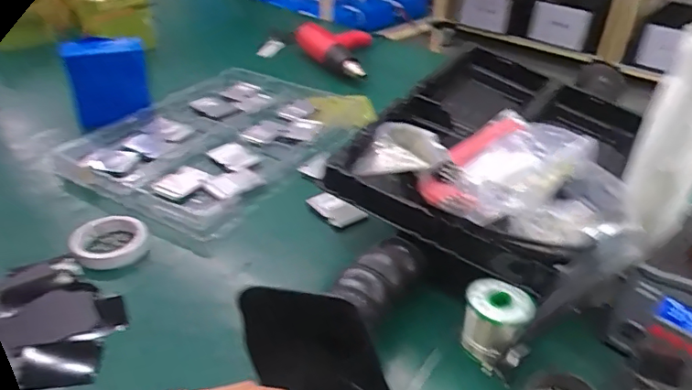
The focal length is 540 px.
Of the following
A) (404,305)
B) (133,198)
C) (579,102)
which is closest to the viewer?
(404,305)

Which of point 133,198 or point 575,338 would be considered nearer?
point 575,338

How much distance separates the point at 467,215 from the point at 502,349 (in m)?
0.146

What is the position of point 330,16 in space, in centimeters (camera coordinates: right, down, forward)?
(-4.7, -55.5, 168.9)

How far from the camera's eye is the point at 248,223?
80.5cm

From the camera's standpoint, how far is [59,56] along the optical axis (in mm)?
970

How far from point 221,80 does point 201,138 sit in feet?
0.792

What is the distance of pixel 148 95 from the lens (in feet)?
3.519

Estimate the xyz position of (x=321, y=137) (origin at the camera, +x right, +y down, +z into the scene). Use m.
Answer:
(-0.044, -0.104, 0.986)

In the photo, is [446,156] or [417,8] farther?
[417,8]

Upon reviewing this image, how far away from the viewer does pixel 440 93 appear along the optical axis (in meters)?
0.887

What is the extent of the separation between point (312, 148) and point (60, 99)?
48.2cm

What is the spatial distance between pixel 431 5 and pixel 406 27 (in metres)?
0.319

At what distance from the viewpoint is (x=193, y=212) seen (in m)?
0.802

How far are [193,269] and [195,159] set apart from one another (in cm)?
25.4

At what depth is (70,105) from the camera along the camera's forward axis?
1013 mm

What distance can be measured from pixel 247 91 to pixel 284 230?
0.465 metres

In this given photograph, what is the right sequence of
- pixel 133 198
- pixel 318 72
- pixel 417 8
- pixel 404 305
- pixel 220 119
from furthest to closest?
pixel 417 8 → pixel 318 72 → pixel 220 119 → pixel 133 198 → pixel 404 305

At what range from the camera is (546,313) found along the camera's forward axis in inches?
21.99

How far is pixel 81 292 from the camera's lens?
663mm

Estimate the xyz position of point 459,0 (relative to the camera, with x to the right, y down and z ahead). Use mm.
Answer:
(582, -993, 2768)

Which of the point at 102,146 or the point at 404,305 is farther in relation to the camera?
the point at 102,146

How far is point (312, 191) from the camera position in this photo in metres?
0.850
